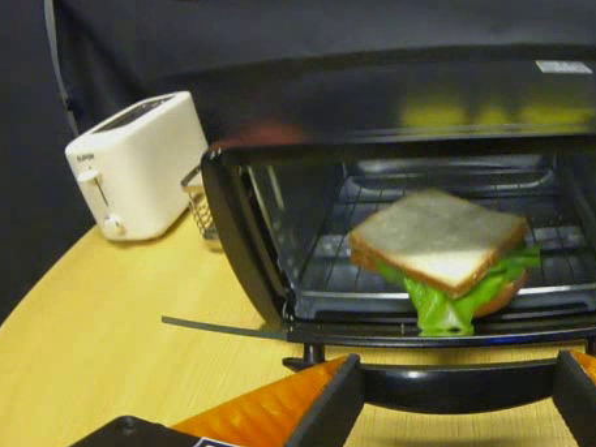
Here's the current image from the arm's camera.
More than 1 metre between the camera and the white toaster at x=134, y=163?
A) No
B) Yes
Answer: A) No
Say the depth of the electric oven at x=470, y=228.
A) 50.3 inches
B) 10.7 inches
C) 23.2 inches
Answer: B) 10.7 inches
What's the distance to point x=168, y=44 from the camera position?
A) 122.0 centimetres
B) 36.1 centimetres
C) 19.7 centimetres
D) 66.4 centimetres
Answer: D) 66.4 centimetres
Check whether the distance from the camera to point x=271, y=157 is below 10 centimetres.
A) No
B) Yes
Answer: A) No
